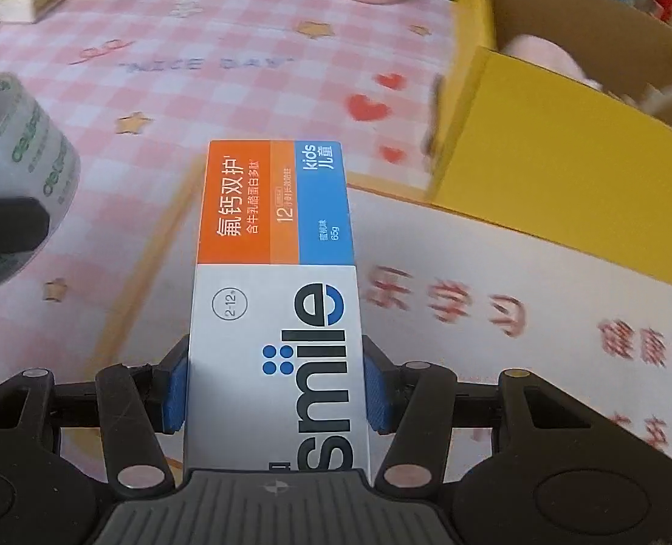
Give me the depth of the surface at (115,319). Answer in centimetres. 22.3
Give me the depth of the surface at (366,217). Answer in centimetres. 27.9
Give me the depth of the surface at (452,280). Answer in centimetres. 26.3
